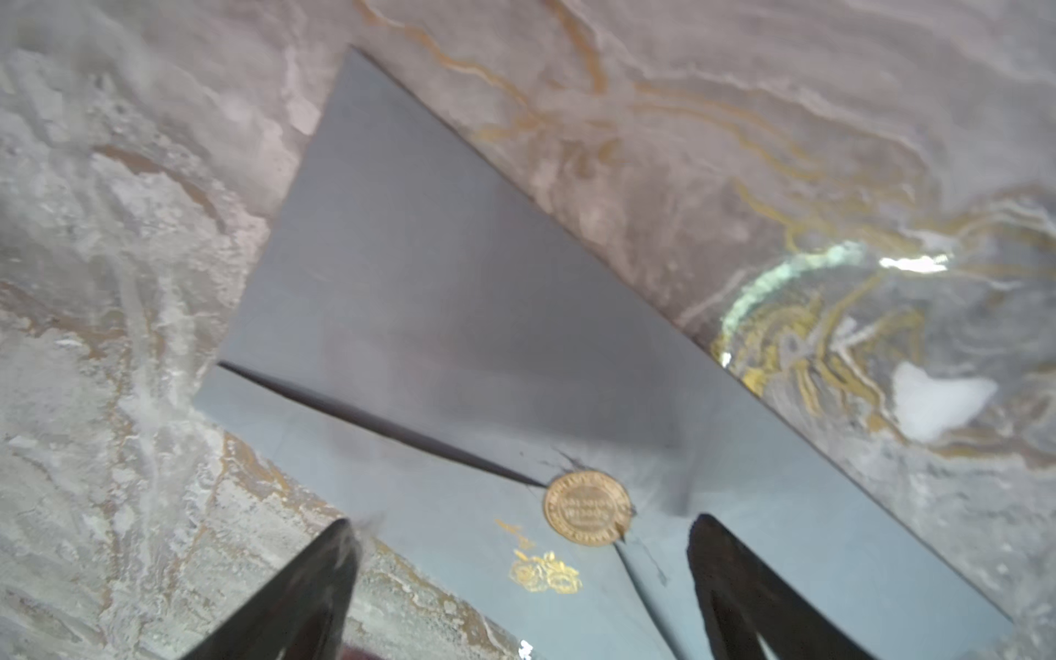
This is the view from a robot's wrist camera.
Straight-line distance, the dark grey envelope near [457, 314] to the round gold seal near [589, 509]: 6.7 cm.
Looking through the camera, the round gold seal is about 11.1 cm away.
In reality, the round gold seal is 2.6 cm wide.
